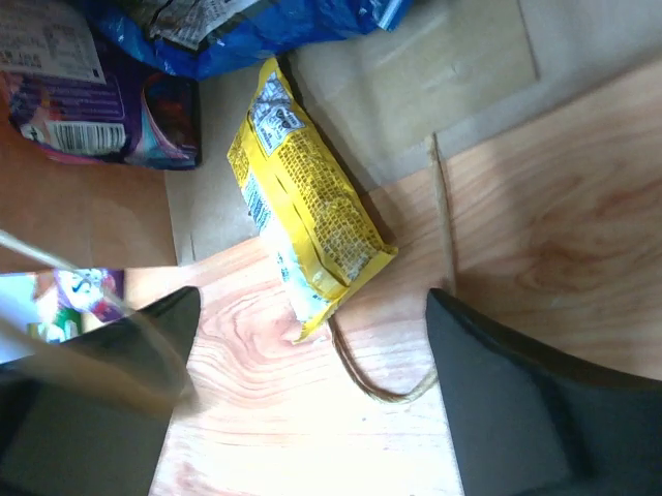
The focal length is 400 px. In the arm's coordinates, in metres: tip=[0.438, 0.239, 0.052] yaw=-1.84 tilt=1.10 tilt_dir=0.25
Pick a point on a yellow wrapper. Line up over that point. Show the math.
Yellow wrapper: at (321, 235)
Where the gripper would land: (337, 295)
Gap right in the picture: about -0.005 m
Gap up in the picture: about 0.023 m
Picture right, in the arm's axes = (cos(yaw), sin(yaw)) = (cos(-1.84), sin(-1.84)) = (-0.266, -0.964)
Picture up, in the arm's axes = (-sin(yaw), cos(yaw)) = (0.964, -0.266)
Move = gap right * picture right + gap up * picture up = -0.005 * (-0.266, -0.964) + 0.023 * (0.964, -0.266) = (0.024, -0.001) m
Target = tip + move = (0.438, 0.239) + (0.024, -0.001) = (0.462, 0.238) m
Distance to move = sqrt(0.024^2 + (-0.001)^2) = 0.024 m
Lined up before moving (within 0.02 m)? 0.024 >= 0.02, so no
